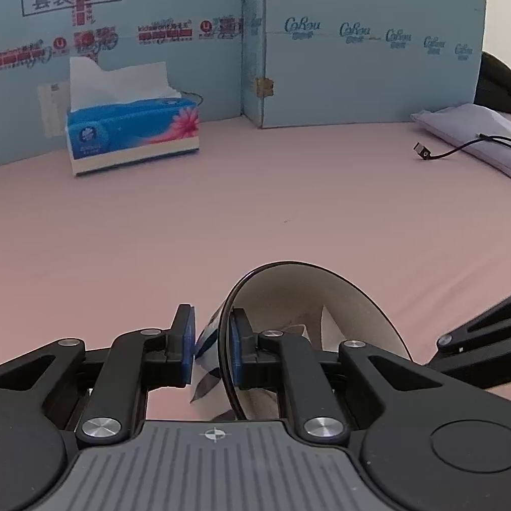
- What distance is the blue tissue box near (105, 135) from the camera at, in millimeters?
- 400 millimeters.
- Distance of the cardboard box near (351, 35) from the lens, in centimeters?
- 47.2 centimeters.
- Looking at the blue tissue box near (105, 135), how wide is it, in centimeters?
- 6.9 centimeters.
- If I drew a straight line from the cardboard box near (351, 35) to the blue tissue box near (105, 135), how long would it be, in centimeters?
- 37.4 centimeters.
